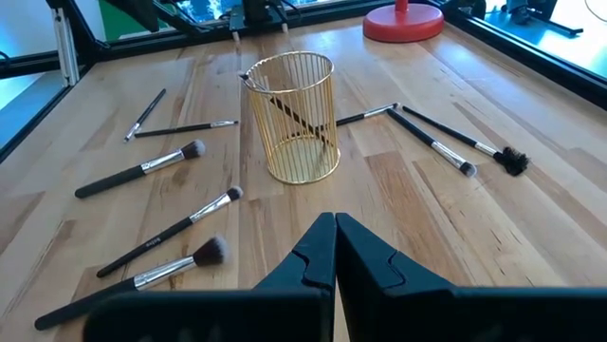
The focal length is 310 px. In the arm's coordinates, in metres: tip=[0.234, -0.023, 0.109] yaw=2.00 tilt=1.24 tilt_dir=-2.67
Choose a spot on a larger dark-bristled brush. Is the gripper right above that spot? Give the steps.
Larger dark-bristled brush: pixel (513, 160)
Where the gripper would land: below the picture
Error right in the picture ≈ 0.170 m
Error up in the picture ≈ 0.160 m
Picture right, in the arm's axes = (cos(yaw), sin(yaw)) = (cos(2.00), sin(2.00)) = (-0.416, 0.909)
Picture up, in the arm's axes = (-sin(yaw), cos(yaw)) = (-0.909, -0.416)
Move = error right × picture right + error up × picture up = 0.170 × (-0.416, 0.909) + 0.160 × (-0.909, -0.416) = (-0.216, 0.088) m
Target = tip + move = (0.234, -0.023) + (-0.216, 0.088) = (0.018, 0.065) m
Length of the move = √((-0.216)² + 0.088²) = 0.233 m
Lined up (within 0.02 m)? 0.233 ≥ 0.02, so no
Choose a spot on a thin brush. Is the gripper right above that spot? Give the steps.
Thin brush: pixel (232, 194)
Where the gripper would land: below the picture
Error right in the picture ≈ -0.101 m
Error up in the picture ≈ 0.147 m
Picture right, in the arm's axes = (cos(yaw), sin(yaw)) = (cos(2.00), sin(2.00)) = (-0.416, 0.909)
Picture up, in the arm's axes = (-sin(yaw), cos(yaw)) = (-0.909, -0.416)
Move = error right × picture right + error up × picture up = -0.101 × (-0.416, 0.909) + 0.147 × (-0.909, -0.416) = (-0.092, -0.153) m
Target = tip + move = (0.234, -0.023) + (-0.092, -0.153) = (0.142, -0.176) m
Length of the move = √((-0.092)² + (-0.153)²) = 0.179 m
Lined up (within 0.02 m)? 0.179 ≥ 0.02, so no
